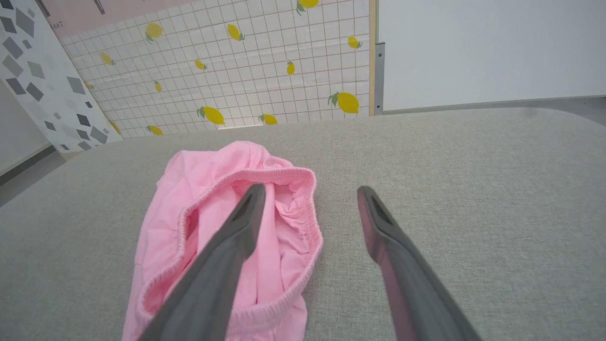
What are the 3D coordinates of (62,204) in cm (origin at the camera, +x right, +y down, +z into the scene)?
(-37.6, 5.5, 35.2)

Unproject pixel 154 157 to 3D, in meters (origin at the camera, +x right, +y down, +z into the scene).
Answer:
(-0.271, -0.022, 0.425)

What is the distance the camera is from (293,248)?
214 mm

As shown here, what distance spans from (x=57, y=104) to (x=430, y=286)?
5.625ft

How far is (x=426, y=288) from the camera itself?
6.3 centimetres

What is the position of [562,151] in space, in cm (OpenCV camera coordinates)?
(31.5, -2.2, 26.9)

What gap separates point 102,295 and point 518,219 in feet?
1.277

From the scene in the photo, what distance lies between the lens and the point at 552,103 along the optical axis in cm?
94.8

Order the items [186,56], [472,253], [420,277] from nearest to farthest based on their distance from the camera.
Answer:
[420,277] → [472,253] → [186,56]

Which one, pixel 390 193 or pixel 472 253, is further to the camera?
pixel 390 193

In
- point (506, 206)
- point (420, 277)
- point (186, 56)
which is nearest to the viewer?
point (420, 277)

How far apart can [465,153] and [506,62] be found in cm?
93.8

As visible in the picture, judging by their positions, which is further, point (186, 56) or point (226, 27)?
point (186, 56)

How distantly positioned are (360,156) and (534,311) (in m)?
0.217

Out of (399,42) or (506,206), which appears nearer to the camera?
(506,206)

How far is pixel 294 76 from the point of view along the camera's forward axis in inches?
35.13

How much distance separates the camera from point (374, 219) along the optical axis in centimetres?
8.9

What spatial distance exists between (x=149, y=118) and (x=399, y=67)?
1.158 m

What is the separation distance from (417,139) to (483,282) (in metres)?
0.206

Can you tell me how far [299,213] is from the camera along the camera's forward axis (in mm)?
229

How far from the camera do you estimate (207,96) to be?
100.0 centimetres

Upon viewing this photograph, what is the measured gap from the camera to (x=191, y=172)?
0.783 ft

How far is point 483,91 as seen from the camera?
38.12 inches
